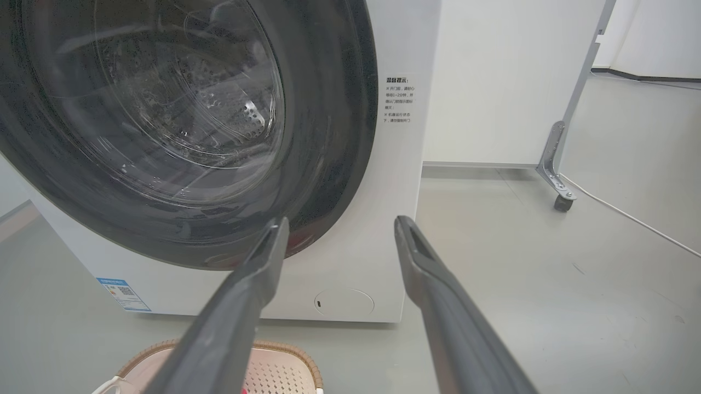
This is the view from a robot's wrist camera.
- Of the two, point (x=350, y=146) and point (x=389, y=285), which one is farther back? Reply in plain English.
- Out of point (x=350, y=146) and point (x=389, y=285), the one further from the camera is point (x=389, y=285).
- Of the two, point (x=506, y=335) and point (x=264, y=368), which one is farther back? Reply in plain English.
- Out of point (x=506, y=335) and point (x=264, y=368), the one further from the camera is point (x=506, y=335).
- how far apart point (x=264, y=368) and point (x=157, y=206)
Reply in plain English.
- The distance from point (x=264, y=368) to point (x=157, y=206) is 11.5 inches.
